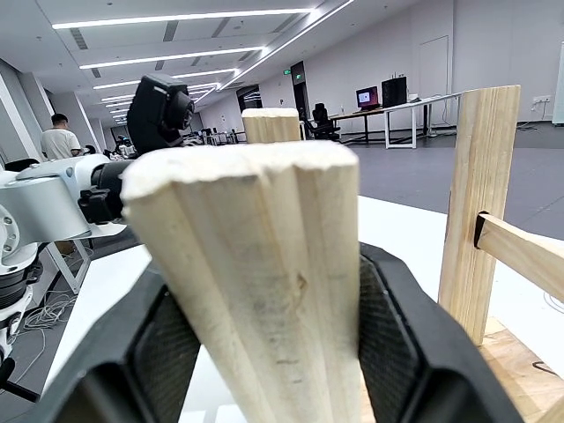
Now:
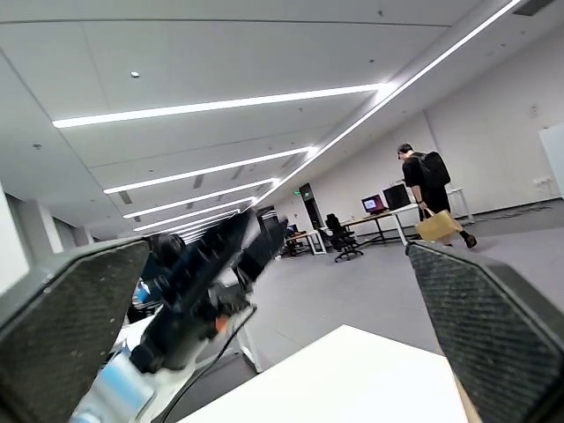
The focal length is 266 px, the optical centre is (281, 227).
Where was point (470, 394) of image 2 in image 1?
on the gripper
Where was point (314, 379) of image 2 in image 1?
hidden
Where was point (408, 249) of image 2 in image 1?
on the gripper
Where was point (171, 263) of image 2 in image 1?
moved
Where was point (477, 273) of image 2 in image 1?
on the gripper
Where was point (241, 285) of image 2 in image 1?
moved
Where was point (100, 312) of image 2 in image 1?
on the gripper
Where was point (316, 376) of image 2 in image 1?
hidden
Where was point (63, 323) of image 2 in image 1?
on the gripper
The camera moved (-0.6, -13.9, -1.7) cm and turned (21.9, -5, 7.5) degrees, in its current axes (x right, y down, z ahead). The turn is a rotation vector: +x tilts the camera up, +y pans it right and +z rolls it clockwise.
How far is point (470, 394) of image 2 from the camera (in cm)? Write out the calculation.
Match in image 1: it moves with the camera, so can't triangulate
Depth by eye ≈ 6.6 cm
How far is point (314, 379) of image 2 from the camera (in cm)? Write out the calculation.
Match in image 1: hidden, so can't triangulate
Depth by eye ≈ 63.0 cm
